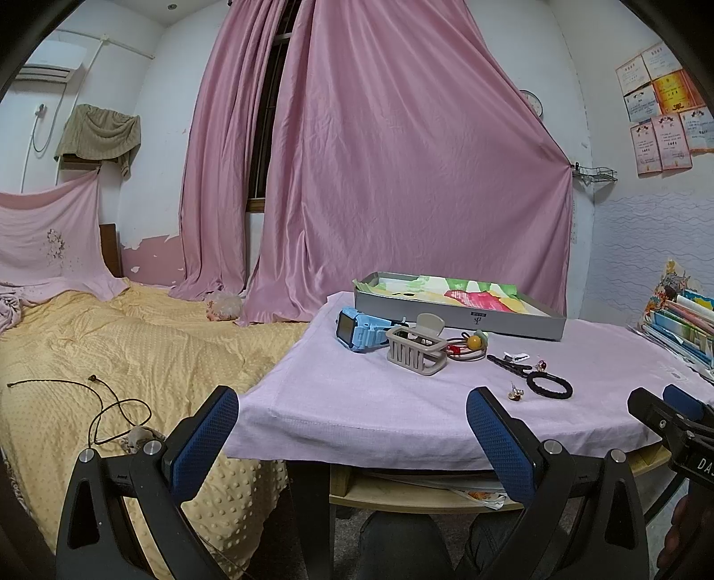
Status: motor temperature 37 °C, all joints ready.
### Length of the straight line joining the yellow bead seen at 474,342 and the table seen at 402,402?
approximately 0.156 m

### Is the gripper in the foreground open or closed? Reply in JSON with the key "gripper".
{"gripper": "open"}

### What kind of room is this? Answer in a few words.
A bedroom

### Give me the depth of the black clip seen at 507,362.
approximately 0.271 m

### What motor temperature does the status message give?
37 °C

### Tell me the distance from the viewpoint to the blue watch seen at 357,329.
approximately 0.277 m

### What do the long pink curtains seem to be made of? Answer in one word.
Fabric

